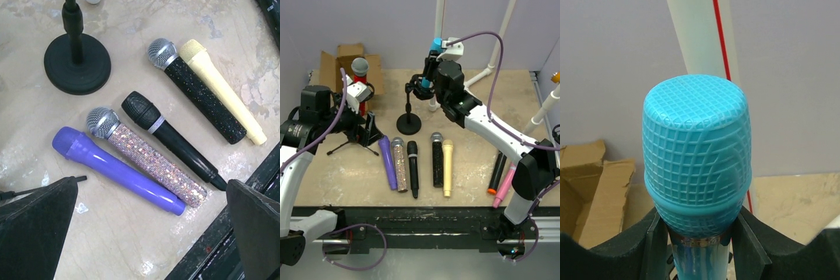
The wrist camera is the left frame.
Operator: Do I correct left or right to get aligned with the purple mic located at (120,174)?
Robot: Left!
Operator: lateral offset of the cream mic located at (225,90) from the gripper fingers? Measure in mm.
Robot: 120 mm to the right, more or less.
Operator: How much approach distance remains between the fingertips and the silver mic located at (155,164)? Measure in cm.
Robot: Still 16.0 cm.
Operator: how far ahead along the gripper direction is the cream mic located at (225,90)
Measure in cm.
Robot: 29.4 cm or so.
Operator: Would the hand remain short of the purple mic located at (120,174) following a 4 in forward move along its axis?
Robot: yes
